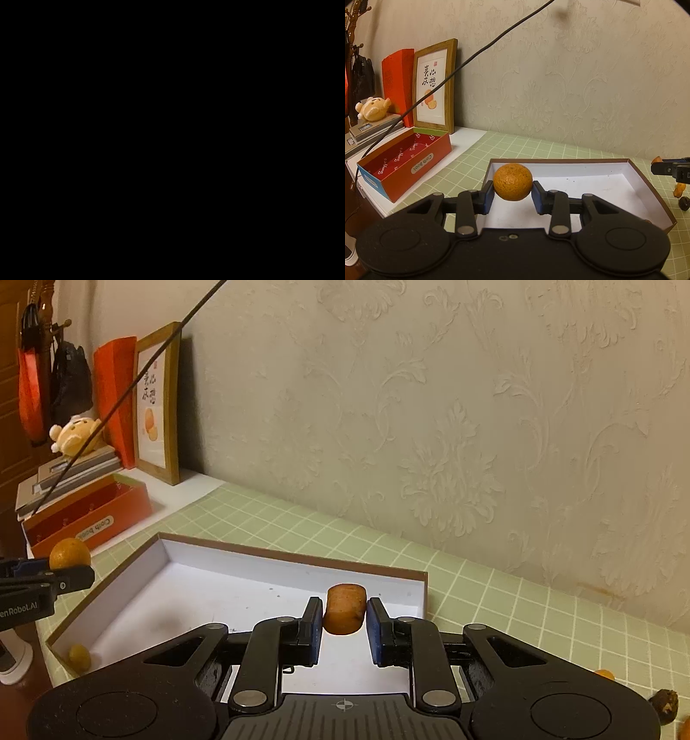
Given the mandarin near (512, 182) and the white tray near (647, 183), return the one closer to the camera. mandarin
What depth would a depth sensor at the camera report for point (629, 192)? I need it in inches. 10.9
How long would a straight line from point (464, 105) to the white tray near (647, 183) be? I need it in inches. 24.6
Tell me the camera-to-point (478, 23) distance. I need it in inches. 16.5
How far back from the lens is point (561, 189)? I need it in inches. 12.0
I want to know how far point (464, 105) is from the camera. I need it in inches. 23.0
